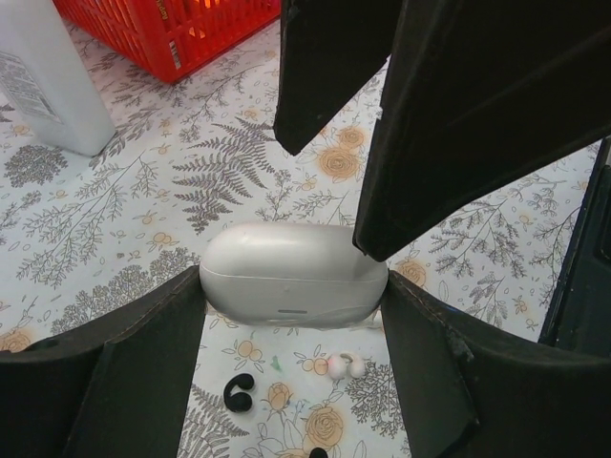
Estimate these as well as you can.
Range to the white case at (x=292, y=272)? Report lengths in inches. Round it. 5in
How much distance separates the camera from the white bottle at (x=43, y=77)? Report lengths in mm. 311mm
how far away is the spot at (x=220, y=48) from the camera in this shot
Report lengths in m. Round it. 0.47m
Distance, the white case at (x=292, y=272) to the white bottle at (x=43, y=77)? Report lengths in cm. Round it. 32cm
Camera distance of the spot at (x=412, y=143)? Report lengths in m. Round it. 0.08m
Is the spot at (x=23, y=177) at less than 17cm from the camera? no
